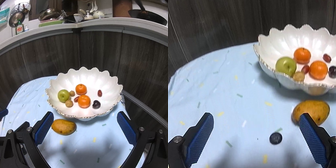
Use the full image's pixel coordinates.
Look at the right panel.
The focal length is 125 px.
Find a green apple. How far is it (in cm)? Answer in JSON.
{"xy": [285, 64], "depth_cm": 26.3}
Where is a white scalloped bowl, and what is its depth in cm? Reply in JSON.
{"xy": [300, 37], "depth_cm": 37.8}
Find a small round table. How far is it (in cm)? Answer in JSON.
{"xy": [216, 88], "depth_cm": 29.6}
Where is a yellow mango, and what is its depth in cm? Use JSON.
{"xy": [313, 110], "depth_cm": 18.8}
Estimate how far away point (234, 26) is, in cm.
53.8
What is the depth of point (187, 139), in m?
0.068
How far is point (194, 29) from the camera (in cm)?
41.2
